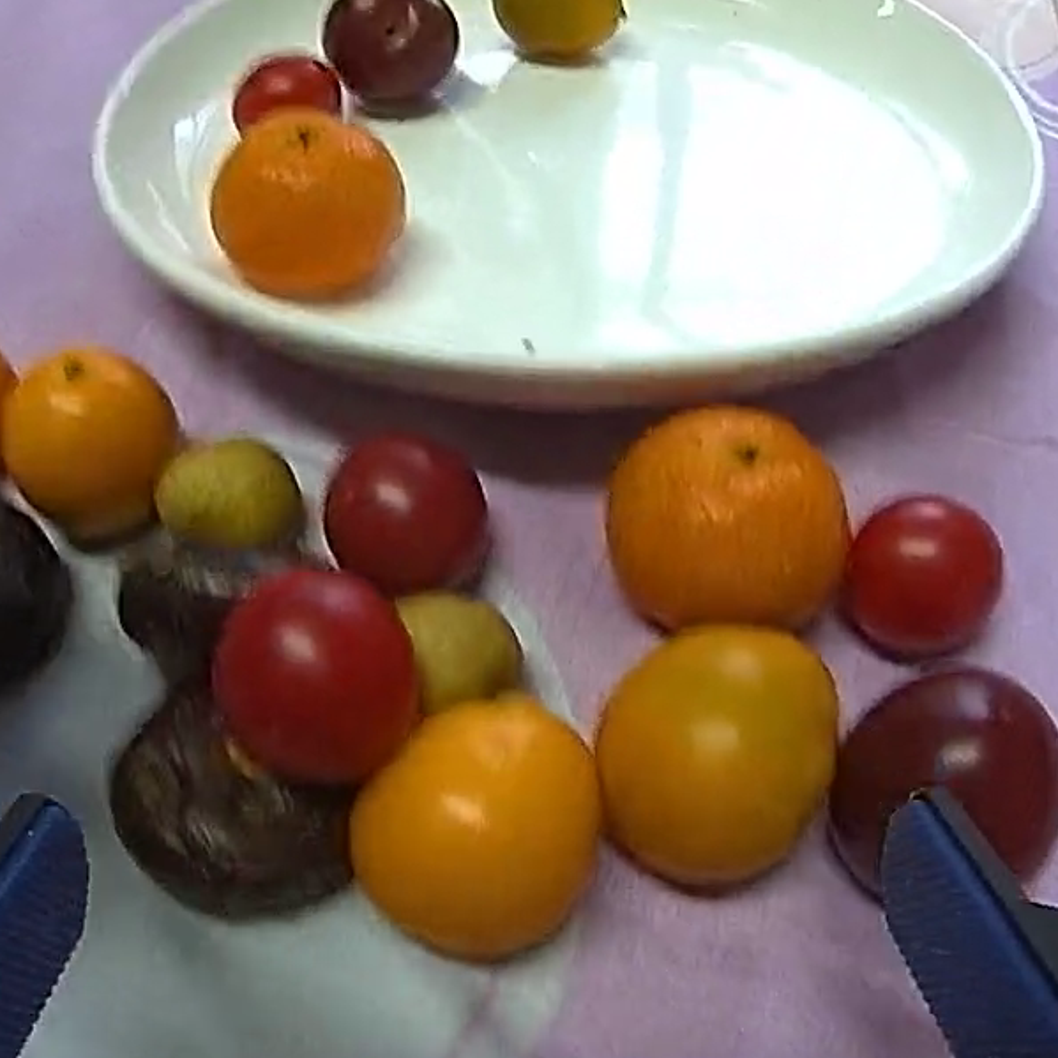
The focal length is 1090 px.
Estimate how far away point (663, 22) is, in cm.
34.5
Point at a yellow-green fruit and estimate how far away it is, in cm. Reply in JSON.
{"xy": [221, 495], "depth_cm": 20.2}
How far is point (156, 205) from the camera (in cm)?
26.4
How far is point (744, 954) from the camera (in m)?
0.157
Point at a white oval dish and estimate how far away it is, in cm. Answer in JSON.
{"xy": [792, 168], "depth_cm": 28.8}
